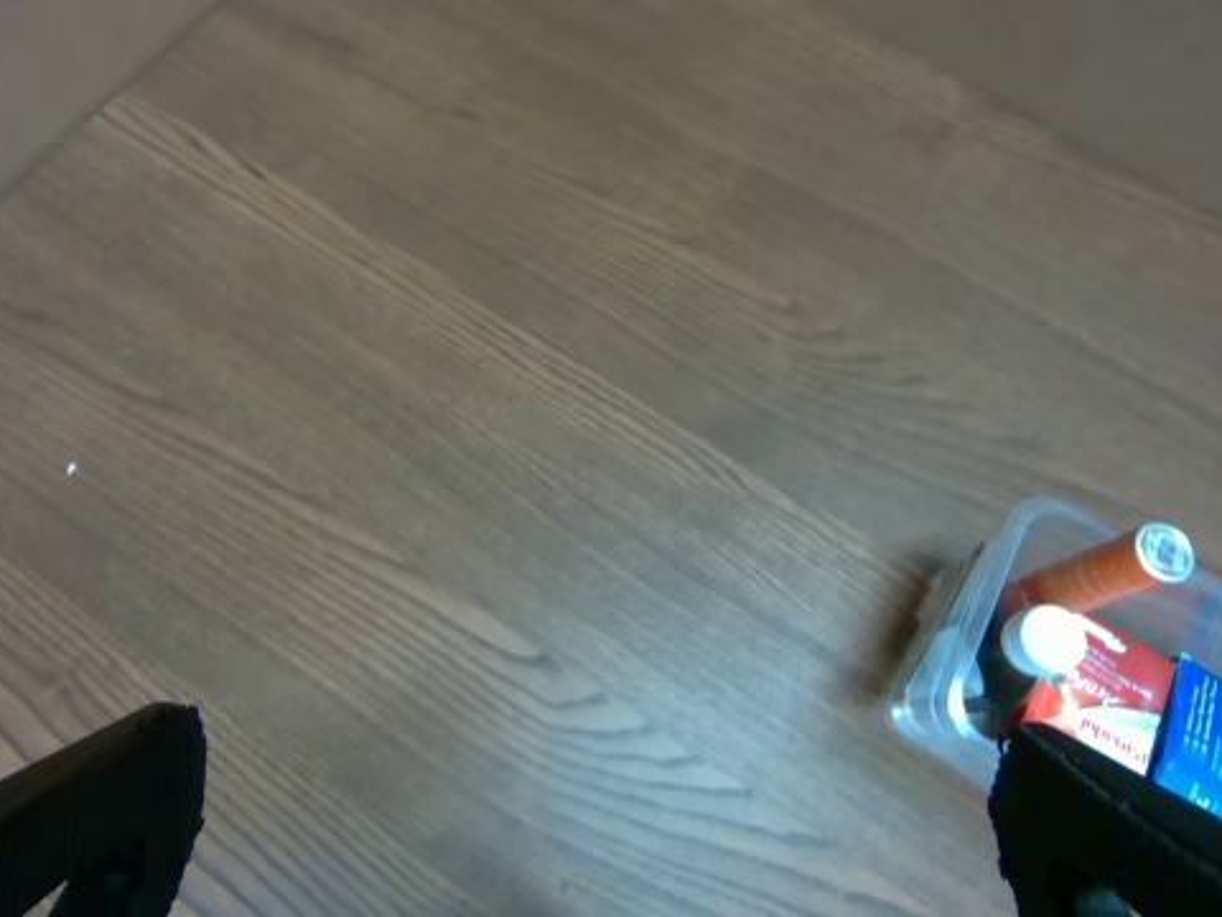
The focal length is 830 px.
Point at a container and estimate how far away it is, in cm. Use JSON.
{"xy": [1195, 620], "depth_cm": 42.6}
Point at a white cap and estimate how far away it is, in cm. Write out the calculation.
Location: (1042, 635)
Endpoints: (1043, 607), (1043, 676)
Span in pixels = 676 − 607 = 69 px
Actual span ≈ 3.1 cm
Depth = focal length × actual span / span in pixels = 830 × 3.1 / 69 = 37.3 cm
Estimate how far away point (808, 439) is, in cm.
52.3
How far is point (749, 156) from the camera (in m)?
0.595
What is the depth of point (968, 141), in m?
0.617
